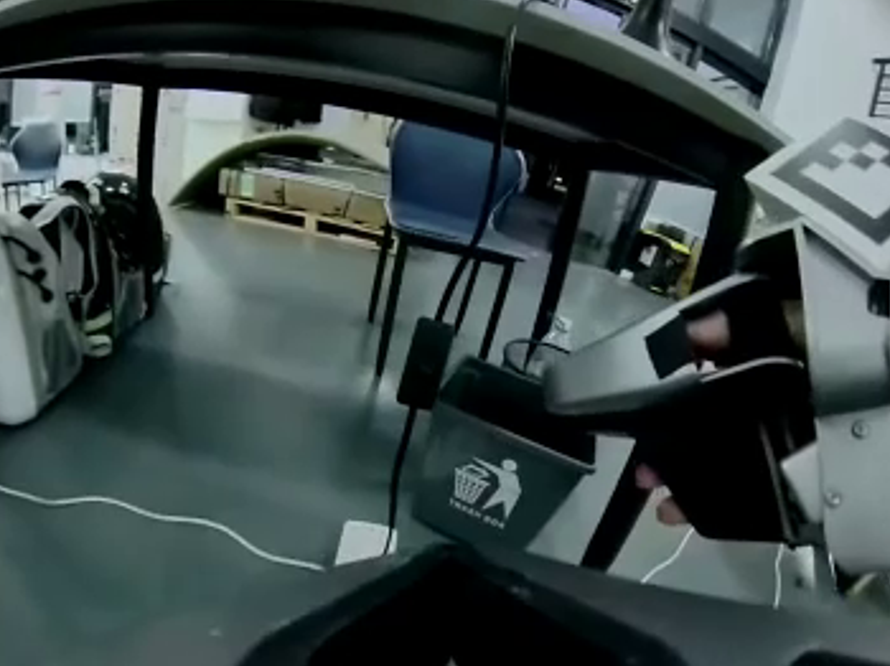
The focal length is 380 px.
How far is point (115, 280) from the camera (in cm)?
80.2
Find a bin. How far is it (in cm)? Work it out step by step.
Location: (502, 463)
Endpoints: (431, 437), (574, 484)
Span in pixels = √((574 − 431)² + (484 − 437)²) = 151 px
Physical span ≈ 22.3 cm
Depth = focal length × physical span / span in pixels = 380 × 22.3 / 151 = 56.1 cm
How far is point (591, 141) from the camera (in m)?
0.63
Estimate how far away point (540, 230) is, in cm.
356.2
